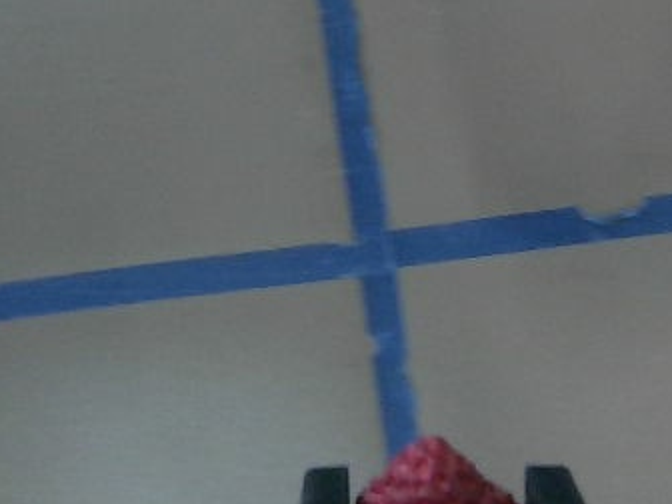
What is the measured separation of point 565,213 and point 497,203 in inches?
0.69

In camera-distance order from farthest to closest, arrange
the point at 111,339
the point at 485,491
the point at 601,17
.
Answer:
the point at 111,339
the point at 601,17
the point at 485,491

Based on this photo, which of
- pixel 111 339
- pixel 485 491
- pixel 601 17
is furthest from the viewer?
pixel 111 339

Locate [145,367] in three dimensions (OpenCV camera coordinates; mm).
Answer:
(-51, 30, 251)

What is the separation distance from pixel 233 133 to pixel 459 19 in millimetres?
65

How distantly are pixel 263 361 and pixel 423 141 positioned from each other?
0.234 feet

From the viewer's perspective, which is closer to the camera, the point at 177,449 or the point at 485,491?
the point at 485,491

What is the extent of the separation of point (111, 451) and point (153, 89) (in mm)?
97

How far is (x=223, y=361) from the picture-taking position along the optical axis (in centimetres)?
24.9

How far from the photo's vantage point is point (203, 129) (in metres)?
0.242

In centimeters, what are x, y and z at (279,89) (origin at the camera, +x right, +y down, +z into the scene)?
(-1.5, -4.2, 23.9)

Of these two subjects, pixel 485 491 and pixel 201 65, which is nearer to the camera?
pixel 485 491

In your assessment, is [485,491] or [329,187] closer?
[485,491]

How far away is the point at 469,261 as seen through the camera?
0.239 m

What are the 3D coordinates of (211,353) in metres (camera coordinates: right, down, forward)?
(-0.033, 0.026, 0.249)

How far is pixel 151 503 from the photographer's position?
25.5 cm

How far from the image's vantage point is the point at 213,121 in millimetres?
241

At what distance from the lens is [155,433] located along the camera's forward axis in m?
0.253

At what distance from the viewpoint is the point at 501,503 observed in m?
0.151

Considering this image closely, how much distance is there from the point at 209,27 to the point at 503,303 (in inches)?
4.11

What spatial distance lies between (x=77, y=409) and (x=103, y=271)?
3.8 centimetres

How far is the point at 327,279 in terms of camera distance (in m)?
0.243

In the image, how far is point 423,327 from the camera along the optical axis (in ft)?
0.797
